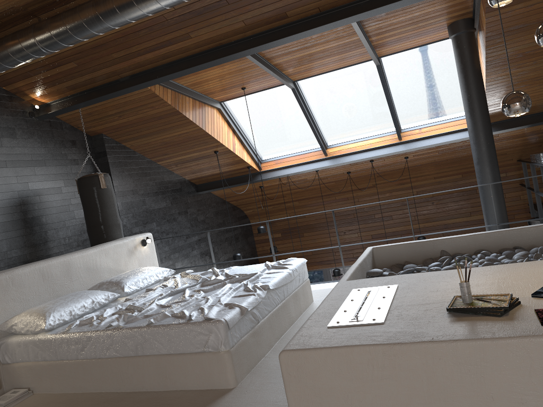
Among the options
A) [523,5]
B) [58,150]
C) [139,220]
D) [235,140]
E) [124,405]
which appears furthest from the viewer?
[235,140]

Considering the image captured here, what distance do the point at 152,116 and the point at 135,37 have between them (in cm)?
176

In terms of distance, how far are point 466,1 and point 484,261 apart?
3.23 m

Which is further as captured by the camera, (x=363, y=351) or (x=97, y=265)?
(x=97, y=265)

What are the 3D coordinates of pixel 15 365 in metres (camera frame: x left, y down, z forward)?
(1.91, 1.22, 3.51)

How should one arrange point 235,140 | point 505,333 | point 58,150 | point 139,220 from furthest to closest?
point 235,140 > point 139,220 > point 58,150 > point 505,333

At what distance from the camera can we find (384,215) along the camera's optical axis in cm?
1032

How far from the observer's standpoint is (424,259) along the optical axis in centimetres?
445

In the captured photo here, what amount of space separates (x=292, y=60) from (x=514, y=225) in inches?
236

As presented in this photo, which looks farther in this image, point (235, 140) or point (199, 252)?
point (199, 252)

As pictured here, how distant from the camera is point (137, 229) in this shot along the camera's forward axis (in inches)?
293

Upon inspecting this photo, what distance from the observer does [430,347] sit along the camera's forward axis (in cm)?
203

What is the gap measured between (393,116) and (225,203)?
4344 mm

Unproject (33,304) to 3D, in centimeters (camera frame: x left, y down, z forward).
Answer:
(199, 85, 393)

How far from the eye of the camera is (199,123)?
23.1ft

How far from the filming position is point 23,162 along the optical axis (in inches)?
231

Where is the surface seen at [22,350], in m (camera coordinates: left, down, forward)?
(1.85, 1.10, 3.49)

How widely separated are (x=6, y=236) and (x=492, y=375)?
5.35 m

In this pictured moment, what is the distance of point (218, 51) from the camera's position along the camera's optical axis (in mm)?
5265

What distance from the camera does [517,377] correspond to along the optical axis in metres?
1.92

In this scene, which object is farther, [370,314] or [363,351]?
[370,314]

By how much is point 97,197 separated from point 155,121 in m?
1.51

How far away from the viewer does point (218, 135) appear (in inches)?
298
